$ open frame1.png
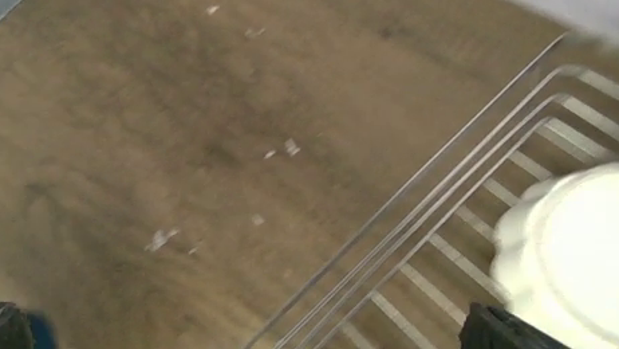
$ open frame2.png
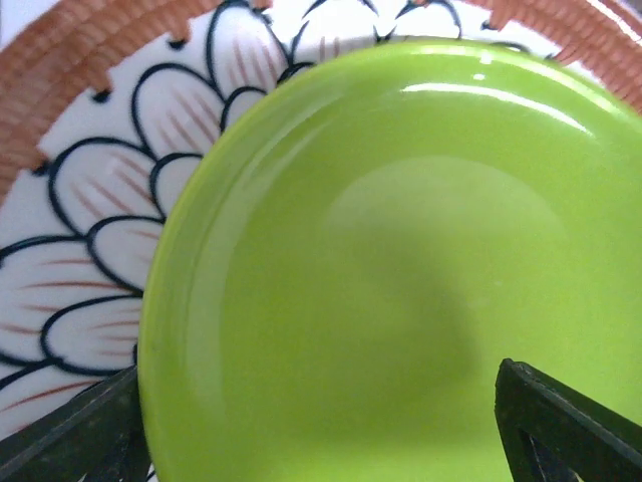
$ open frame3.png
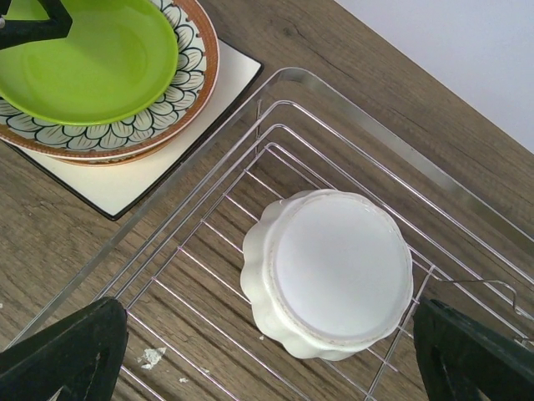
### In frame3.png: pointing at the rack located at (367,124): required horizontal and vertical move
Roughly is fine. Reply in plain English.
3 inches right and 1 inch up to line up with the rack located at (367,124).

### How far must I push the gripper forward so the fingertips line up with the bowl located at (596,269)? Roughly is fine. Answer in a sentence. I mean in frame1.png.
I'd say 7 inches.

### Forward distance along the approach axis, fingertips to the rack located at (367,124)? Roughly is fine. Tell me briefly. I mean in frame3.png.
7 inches ahead.

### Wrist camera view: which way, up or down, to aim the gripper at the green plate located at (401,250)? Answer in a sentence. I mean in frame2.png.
The answer is up.

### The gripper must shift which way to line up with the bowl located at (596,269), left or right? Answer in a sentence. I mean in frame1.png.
I'm going with right.

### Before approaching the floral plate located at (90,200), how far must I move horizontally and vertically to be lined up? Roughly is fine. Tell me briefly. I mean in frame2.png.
2 inches left and 2 inches up, roughly.

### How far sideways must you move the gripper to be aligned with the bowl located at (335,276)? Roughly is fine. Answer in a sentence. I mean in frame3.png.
My estimate is 2 inches right.

